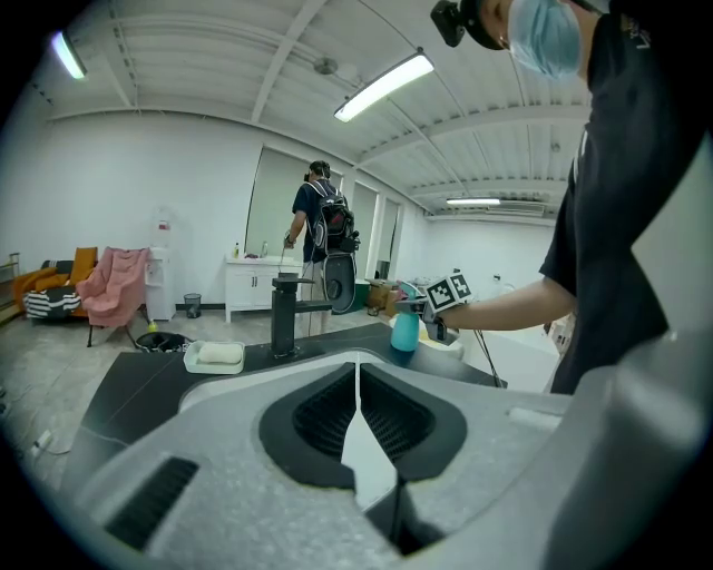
What's the camera's distance to the bottle at (403, 333)? Roughly is fine. Answer in a sentence. It's roughly 0.5 m from the lens.
i need the depth for the spot at (413, 225)
Roughly is fine. Tell me briefly. Somewhere near 4.5 m.
If I drew a straight line from the bottle at (403, 333) to the spot at (413, 225), how long would it be? Roughly is fine. Answer in a sentence. I'd say 4.6 m.
